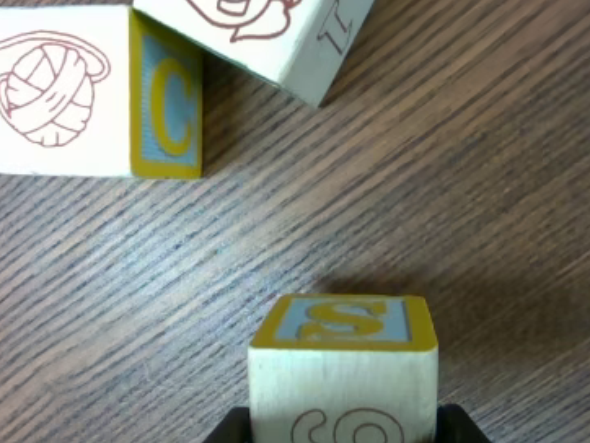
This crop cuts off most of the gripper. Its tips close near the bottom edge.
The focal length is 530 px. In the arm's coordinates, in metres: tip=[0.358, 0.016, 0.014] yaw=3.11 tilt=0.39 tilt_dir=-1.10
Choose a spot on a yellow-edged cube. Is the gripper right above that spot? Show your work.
Yellow-edged cube: pixel (346, 386)
Going straight down, the gripper lands at: (342, 436)
Offset right in the picture ≈ 0.003 m
Offset up in the picture ≈ 0.013 m
Picture right, in the arm's axes = (cos(yaw), sin(yaw)) = (cos(3.11), sin(3.11)) = (-1.000, 0.032)
Picture up, in the arm's axes = (-sin(yaw), cos(yaw)) = (-0.032, -1.000)
Move = offset right · picture right + offset up · picture up = 0.003 · (-1.000, 0.032) + 0.013 · (-0.032, -1.000) = (-0.003, -0.013) m
Target = tip + move = (0.358, 0.016) + (-0.003, -0.013) = (0.355, 0.003) m
Distance to move = √((-0.003)² + (-0.013)²) = 0.013 m
Lined up (within 0.02 m)? 0.013 < 0.02, so yes
